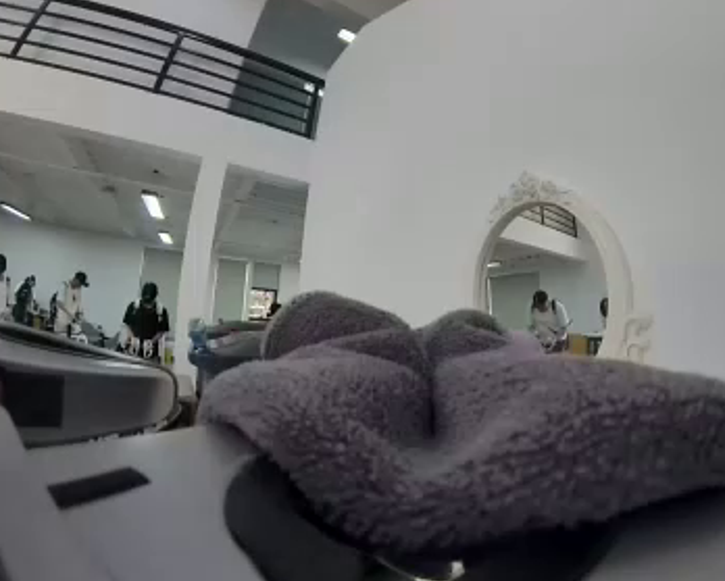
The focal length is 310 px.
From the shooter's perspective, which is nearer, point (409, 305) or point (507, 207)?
point (507, 207)

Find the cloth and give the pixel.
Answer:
[505,423]

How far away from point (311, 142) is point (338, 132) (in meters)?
0.68

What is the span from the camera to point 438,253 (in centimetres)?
120.7

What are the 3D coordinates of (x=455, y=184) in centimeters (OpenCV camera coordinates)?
(35.4, -40.9, 113.7)

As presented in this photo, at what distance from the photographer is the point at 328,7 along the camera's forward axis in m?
3.21

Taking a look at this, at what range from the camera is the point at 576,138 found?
2.243 feet

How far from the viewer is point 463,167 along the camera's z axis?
110.1 centimetres

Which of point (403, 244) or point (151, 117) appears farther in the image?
point (151, 117)

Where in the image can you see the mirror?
[544, 278]

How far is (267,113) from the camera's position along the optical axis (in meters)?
3.00

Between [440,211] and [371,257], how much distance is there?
0.54 metres

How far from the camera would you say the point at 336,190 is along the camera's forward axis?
2.21m

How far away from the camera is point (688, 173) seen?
43.5 cm

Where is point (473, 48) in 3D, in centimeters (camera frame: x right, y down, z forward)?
(45.5, -105.3, 106.6)

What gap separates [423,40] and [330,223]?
1.36 meters

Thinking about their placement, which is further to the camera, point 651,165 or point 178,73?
point 178,73

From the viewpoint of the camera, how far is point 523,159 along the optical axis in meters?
0.85

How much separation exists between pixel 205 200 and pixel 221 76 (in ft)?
4.66
